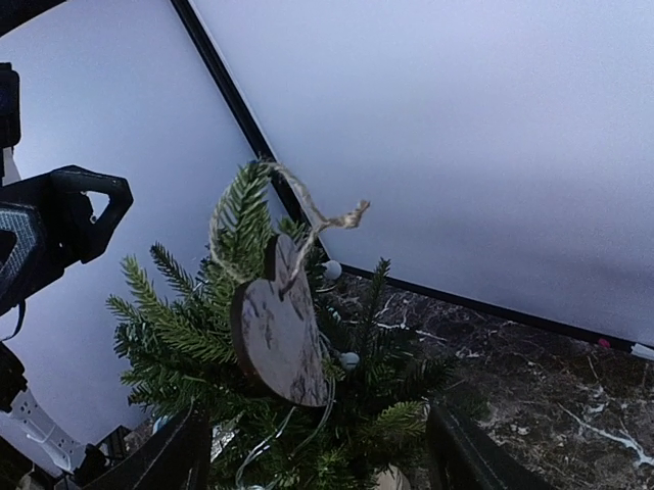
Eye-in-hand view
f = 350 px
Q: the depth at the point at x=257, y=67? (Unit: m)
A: 0.679
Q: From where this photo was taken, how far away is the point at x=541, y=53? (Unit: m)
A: 0.282
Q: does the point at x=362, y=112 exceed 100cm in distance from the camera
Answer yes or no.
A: no
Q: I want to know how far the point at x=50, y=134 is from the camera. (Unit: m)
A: 0.568
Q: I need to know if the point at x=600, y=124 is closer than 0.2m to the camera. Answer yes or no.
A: no
